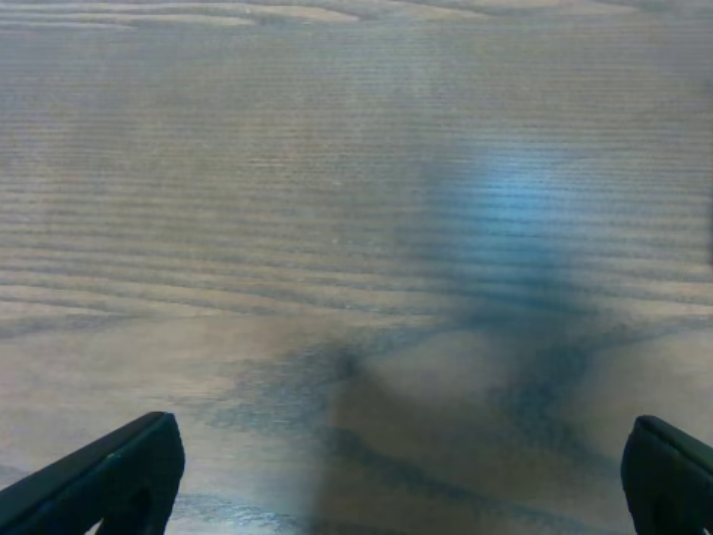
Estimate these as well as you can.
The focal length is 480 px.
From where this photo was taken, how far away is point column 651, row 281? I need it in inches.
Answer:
7.4 in
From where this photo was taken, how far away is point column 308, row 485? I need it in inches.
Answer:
6.9 in
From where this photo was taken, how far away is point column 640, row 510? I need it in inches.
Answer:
3.3 in
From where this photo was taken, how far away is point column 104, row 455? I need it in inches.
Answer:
3.1 in
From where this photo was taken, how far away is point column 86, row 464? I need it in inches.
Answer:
3.0 in
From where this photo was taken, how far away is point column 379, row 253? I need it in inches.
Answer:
8.3 in
